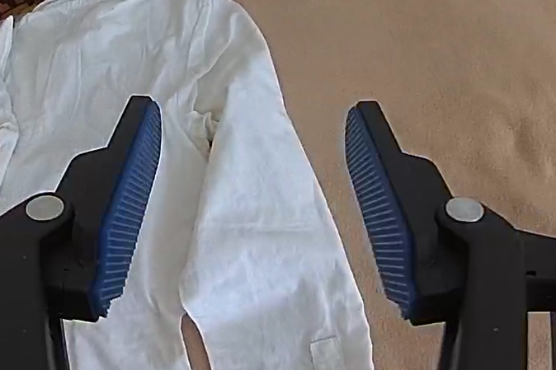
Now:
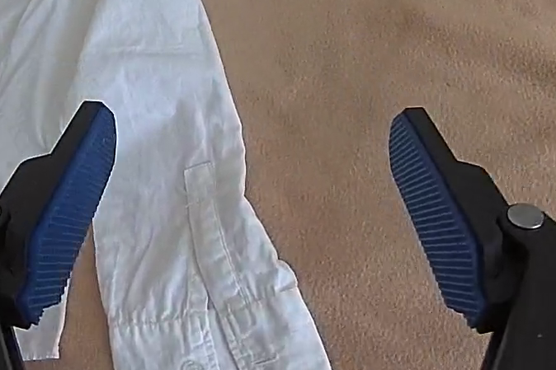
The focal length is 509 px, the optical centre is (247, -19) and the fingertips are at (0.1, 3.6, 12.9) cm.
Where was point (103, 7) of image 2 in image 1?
[215, 177]
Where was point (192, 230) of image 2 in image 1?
out of view
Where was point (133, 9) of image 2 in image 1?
[248, 182]
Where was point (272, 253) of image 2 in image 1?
out of view
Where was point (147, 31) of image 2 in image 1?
[264, 206]
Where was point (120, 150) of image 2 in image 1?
[241, 321]
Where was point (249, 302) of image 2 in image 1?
out of view
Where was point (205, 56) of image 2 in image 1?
[326, 236]
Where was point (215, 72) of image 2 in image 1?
[337, 253]
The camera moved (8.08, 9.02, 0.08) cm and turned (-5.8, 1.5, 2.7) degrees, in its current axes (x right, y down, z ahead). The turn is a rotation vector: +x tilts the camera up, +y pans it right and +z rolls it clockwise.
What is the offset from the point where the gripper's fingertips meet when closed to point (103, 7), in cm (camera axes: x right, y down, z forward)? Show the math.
Match in image 1: (215, 177)
Lens distortion: too large to triangulate
Depth: about 36.5 cm
Right of the camera: about -10.6 cm
Down from the camera: about 1.9 cm
Offset = (right, down, depth) - fingertips = (-10.6, 1.9, 36.5) - (0.1, 3.6, 12.9) = (-10.7, -1.7, 23.6) cm
Between the fingers? no
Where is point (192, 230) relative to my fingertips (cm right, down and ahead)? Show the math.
Match in image 1: out of view, so can't triangulate
Depth: about 25.3 cm
Right of the camera: about -3.0 cm
Down from the camera: about 13.6 cm
Offset = (right, down, depth) - fingertips = (-3.0, 13.6, 25.3) - (0.1, 3.6, 12.9) = (-3.1, 10.0, 12.4) cm
Between the fingers? no
